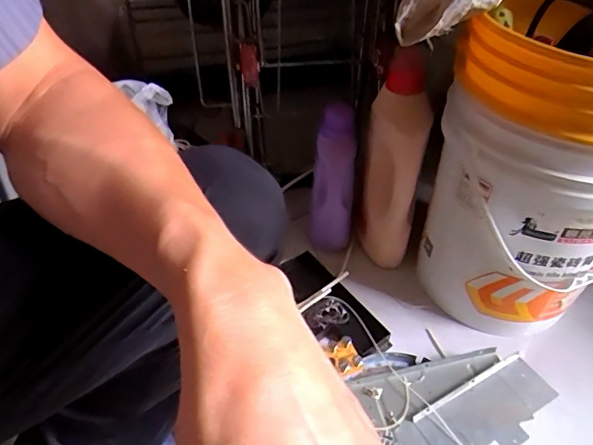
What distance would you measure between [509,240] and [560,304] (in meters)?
0.17

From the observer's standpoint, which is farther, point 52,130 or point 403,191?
point 403,191

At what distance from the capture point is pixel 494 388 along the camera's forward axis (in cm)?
63.6

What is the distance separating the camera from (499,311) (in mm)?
700

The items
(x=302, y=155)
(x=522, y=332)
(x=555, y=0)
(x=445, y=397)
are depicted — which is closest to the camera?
(x=555, y=0)

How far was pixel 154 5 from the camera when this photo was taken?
0.91 m

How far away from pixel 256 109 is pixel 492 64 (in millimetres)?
510

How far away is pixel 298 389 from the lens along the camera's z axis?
172mm

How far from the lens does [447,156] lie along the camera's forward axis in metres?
0.64

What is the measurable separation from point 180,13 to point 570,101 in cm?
73.6

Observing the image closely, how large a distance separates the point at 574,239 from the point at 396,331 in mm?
306

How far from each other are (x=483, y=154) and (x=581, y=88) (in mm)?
142

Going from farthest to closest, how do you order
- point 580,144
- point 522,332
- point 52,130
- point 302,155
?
point 302,155
point 522,332
point 580,144
point 52,130

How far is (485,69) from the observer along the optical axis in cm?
51.9

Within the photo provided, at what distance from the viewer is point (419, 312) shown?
0.78m

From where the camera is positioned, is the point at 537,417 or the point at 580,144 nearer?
the point at 580,144

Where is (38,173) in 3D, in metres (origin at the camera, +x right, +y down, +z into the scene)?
(-0.149, -0.029, 0.262)

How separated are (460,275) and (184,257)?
0.61 meters

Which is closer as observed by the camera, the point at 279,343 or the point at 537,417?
the point at 279,343

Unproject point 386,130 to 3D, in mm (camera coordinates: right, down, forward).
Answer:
(142, -144, 711)

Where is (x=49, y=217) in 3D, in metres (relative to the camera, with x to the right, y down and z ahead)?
(-0.149, -0.003, 0.274)

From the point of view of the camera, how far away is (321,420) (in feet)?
0.56

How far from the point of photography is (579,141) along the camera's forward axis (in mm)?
478
